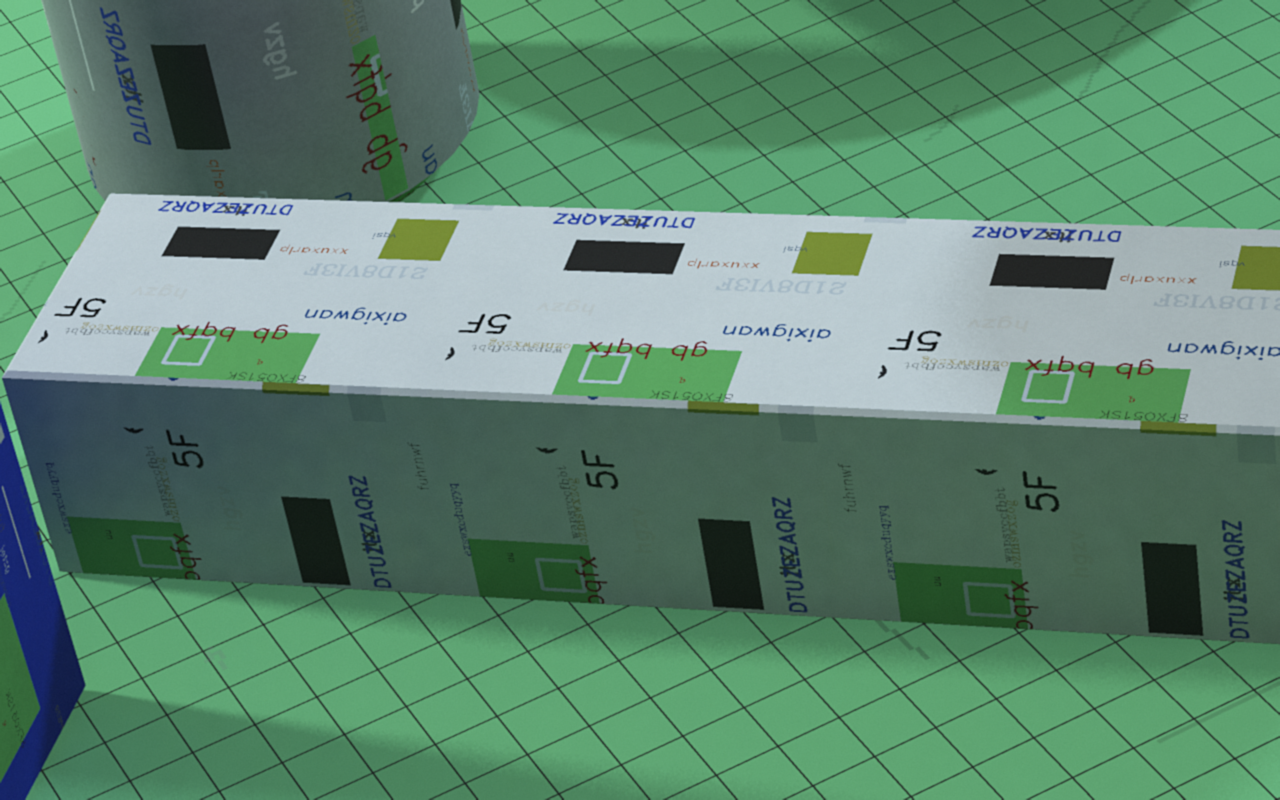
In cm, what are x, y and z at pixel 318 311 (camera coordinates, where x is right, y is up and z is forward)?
(-4.7, 1.3, 59.1)

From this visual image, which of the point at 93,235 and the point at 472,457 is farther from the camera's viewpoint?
the point at 93,235

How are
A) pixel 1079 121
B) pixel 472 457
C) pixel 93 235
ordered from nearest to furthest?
1. pixel 472 457
2. pixel 93 235
3. pixel 1079 121

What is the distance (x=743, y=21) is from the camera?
70.8cm

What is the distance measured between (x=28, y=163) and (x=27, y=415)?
12.0 centimetres

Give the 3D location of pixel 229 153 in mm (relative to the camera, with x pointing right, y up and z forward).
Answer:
(-66, 40, 656)

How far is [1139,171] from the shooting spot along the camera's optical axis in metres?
0.656

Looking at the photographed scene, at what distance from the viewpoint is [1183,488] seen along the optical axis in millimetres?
549

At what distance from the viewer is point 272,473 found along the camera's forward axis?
0.589 m

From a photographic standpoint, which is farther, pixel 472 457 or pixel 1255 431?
pixel 472 457

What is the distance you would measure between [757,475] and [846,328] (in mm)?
24

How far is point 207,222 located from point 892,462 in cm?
11.9

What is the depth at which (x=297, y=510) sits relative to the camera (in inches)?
23.32

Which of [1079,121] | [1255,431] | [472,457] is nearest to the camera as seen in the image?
[1255,431]

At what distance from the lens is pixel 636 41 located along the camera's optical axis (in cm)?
70.8

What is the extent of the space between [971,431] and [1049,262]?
0.117 ft

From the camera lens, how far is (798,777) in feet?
1.822

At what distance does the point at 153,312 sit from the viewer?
0.597 metres

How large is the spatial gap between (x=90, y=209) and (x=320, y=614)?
122mm

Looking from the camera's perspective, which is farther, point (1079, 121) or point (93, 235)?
point (1079, 121)

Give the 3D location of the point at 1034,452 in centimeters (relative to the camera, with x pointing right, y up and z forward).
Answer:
(5.3, -0.7, 55.1)

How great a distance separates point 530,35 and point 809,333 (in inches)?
6.31

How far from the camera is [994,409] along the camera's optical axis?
1.806ft
